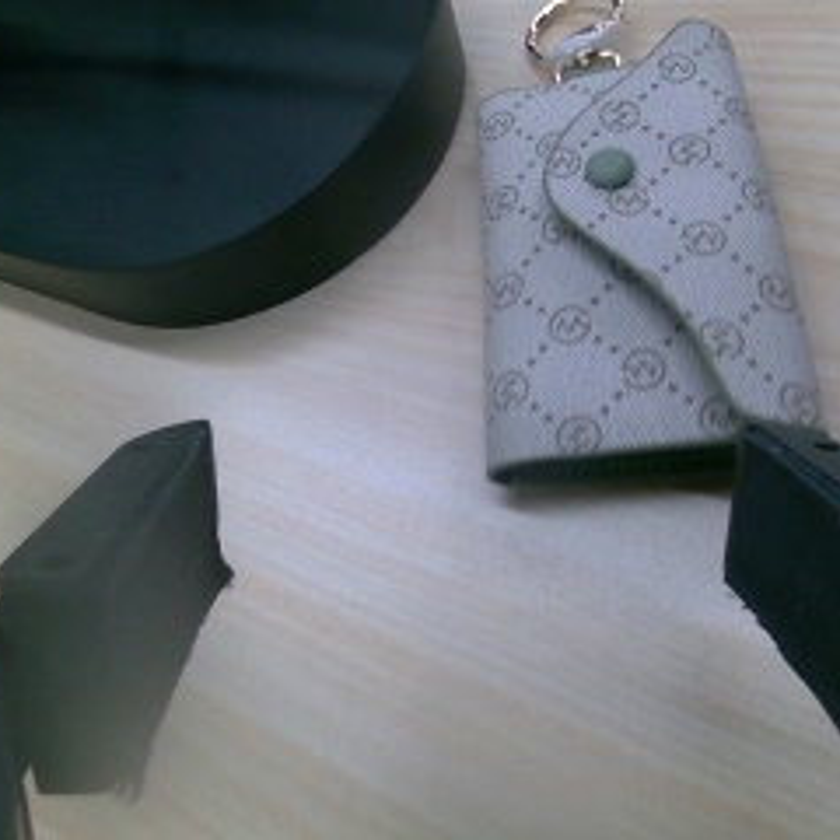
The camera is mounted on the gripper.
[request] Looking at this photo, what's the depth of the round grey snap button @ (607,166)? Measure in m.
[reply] Relative to the camera, the round grey snap button @ (607,166) sits at a depth of 0.162 m.
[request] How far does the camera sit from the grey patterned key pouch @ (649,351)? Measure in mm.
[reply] The grey patterned key pouch @ (649,351) has a depth from the camera of 151 mm.
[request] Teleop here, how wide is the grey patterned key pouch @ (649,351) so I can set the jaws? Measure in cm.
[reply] The grey patterned key pouch @ (649,351) is approximately 6.0 cm in width.
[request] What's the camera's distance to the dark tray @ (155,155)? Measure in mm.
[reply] The dark tray @ (155,155) appears at a camera distance of 247 mm.
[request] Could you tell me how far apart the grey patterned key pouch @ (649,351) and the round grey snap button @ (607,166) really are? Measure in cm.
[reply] The Euclidean distance from the grey patterned key pouch @ (649,351) to the round grey snap button @ (607,166) measures 4.3 cm.
